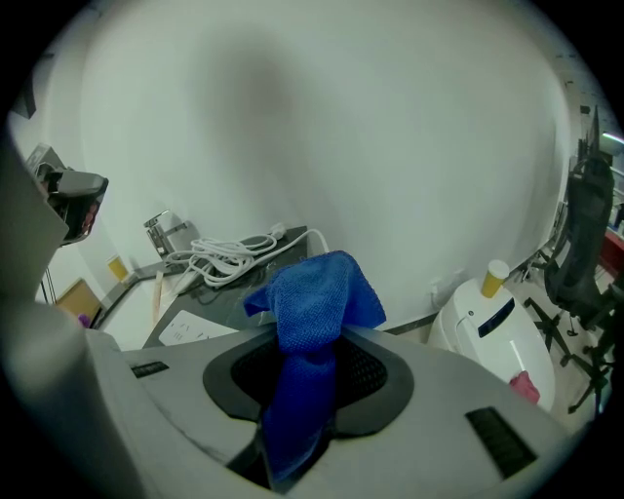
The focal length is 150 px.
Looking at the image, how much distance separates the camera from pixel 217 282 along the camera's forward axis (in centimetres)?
26.4

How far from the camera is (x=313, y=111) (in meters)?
0.310

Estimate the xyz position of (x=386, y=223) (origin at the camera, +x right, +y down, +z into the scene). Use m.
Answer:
(0.246, -0.082, 0.449)

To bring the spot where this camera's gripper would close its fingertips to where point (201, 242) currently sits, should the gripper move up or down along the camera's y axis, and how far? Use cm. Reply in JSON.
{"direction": "up", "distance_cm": 7.0}

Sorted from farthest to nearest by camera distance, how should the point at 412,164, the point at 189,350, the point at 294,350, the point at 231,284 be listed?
the point at 412,164 > the point at 231,284 > the point at 294,350 > the point at 189,350

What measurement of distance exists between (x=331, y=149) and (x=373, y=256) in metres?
0.370

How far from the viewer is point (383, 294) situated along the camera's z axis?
1.870 feet

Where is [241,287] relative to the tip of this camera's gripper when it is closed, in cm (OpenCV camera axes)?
(-12.0, 1.8, 14.2)

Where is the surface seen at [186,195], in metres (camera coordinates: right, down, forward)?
(-0.416, -0.179, 0.391)

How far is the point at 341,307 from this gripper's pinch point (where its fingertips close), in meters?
0.038

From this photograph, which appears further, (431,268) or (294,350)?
(431,268)

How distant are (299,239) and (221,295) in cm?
20.1

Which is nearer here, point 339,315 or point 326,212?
point 339,315

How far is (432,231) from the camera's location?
46.4 cm

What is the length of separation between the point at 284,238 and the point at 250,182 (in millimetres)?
196

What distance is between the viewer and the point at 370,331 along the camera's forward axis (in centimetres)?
7.9

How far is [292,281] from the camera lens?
0.096 m

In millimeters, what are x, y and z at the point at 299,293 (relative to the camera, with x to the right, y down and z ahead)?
(-7, 28, 90)

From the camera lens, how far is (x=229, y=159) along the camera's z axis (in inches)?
14.03

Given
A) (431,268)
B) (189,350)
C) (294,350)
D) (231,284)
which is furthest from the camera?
(431,268)

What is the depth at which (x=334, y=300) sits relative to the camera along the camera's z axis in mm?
85

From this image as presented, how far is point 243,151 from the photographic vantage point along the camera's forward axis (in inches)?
13.76

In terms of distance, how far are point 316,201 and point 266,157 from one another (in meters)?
0.188

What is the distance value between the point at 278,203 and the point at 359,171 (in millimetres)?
252

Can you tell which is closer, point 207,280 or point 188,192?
point 207,280

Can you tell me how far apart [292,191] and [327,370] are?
411 mm

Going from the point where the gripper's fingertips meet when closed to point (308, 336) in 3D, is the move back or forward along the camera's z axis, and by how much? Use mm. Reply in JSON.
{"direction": "back", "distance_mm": 33}
